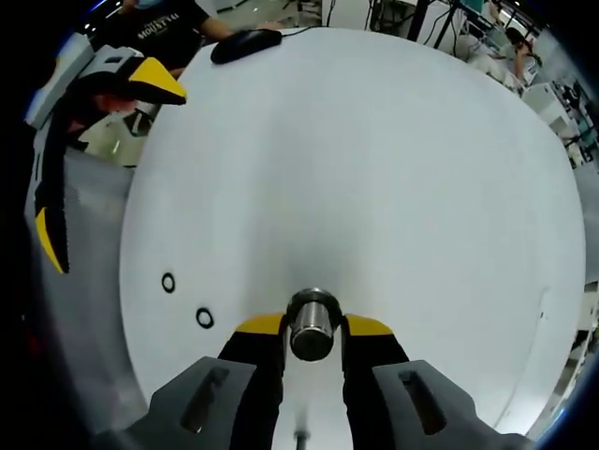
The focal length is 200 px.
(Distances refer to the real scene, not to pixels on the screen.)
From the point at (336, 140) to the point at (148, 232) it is 0.205 m.
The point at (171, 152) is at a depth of 0.171 m.
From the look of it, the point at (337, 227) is 0.147 m from the camera.
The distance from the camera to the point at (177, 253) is 0.151 m.
